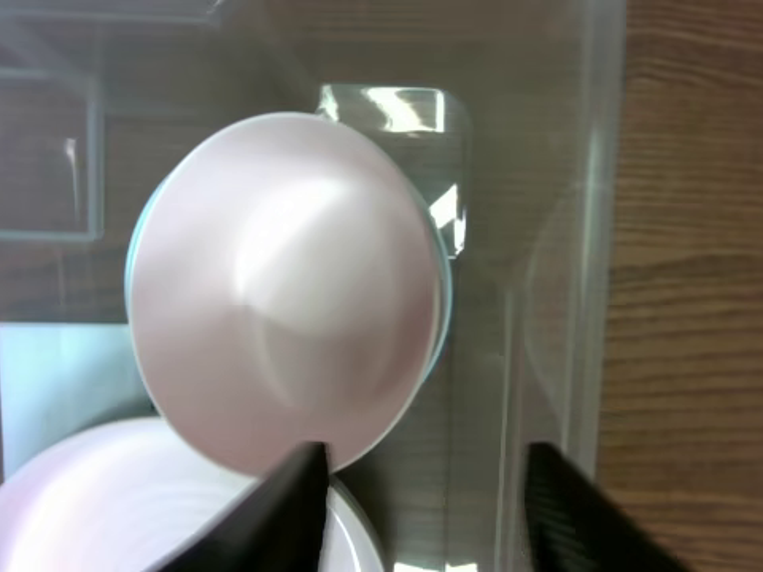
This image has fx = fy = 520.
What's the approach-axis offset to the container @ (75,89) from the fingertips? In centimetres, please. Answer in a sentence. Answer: The fingertips would come level with the container @ (75,89) after a forward move of 18.1 centimetres.
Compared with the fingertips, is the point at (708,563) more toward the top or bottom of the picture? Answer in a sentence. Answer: The point at (708,563) is closer to the bottom edge than the fingertips.
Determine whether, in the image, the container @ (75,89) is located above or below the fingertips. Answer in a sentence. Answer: In the image, the container @ (75,89) is above the fingertips.
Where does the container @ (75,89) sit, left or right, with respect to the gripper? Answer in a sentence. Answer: For alignment with the container @ (75,89), the direction of travel is left.
